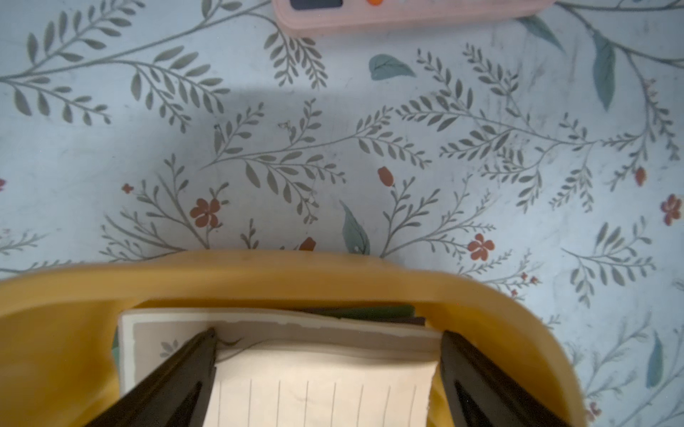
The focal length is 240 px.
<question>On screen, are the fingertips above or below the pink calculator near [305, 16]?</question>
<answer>Below</answer>
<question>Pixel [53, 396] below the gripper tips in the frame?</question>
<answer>Yes</answer>
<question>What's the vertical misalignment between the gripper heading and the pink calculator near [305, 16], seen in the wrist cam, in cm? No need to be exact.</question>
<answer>Up: 11 cm</answer>
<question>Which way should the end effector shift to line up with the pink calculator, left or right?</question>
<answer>Left</answer>
